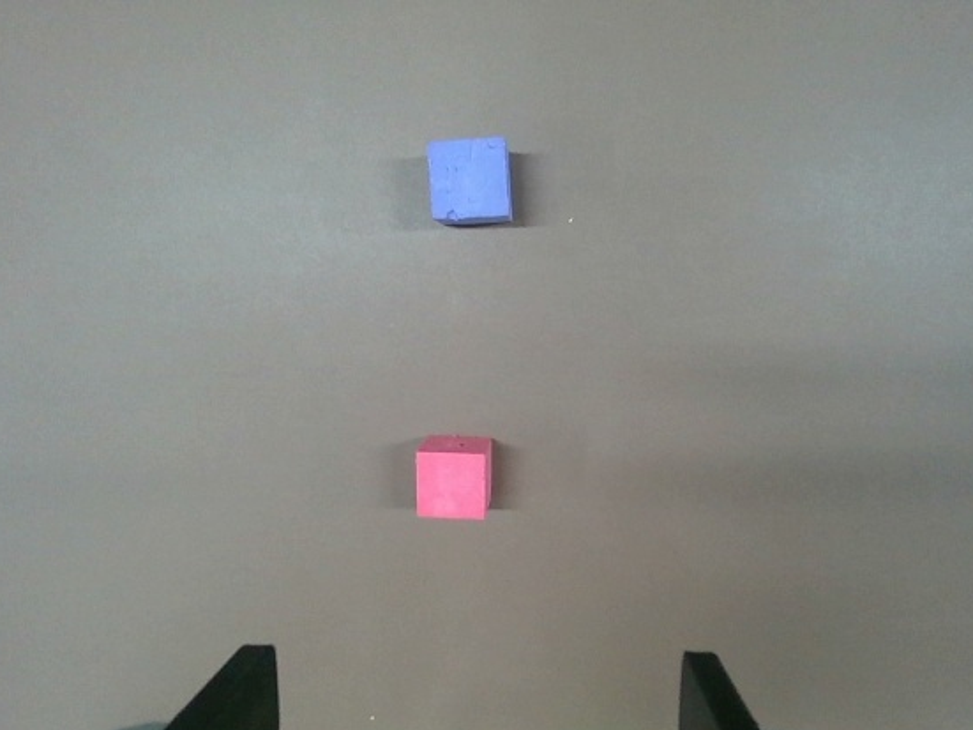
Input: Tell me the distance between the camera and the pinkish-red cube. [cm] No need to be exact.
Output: Roughly 58 centimetres from the viewpoint.
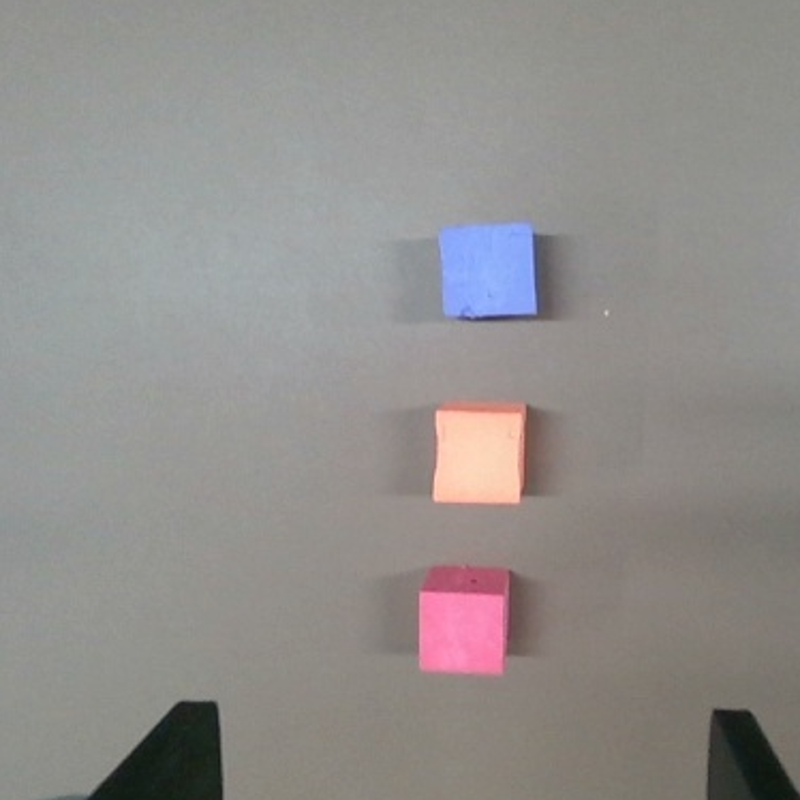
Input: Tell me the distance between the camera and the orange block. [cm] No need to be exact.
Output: Roughly 56 centimetres from the viewpoint.
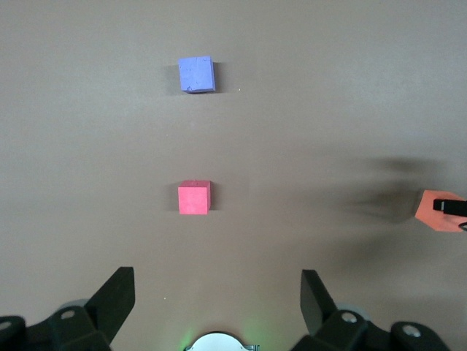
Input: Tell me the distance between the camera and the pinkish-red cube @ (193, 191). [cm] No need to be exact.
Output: Roughly 58 centimetres from the viewpoint.
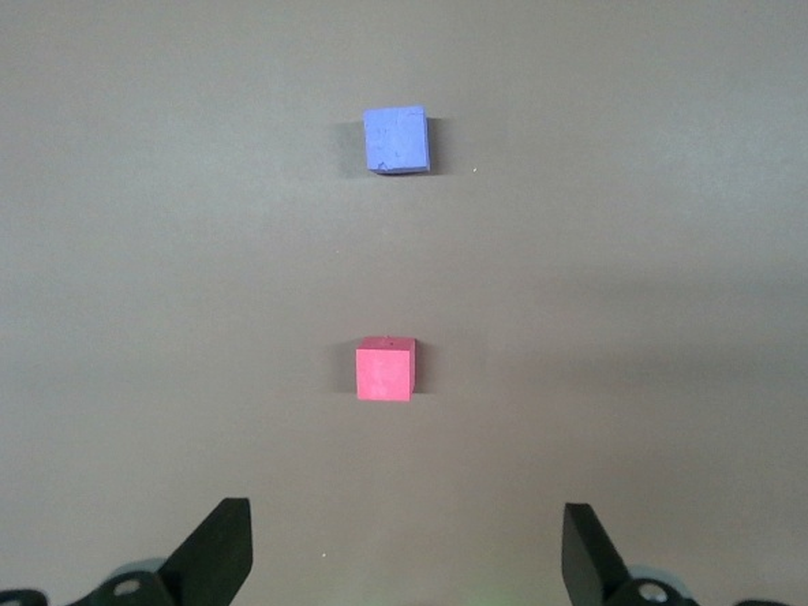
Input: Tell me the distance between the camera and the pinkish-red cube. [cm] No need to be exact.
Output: Roughly 58 centimetres from the viewpoint.
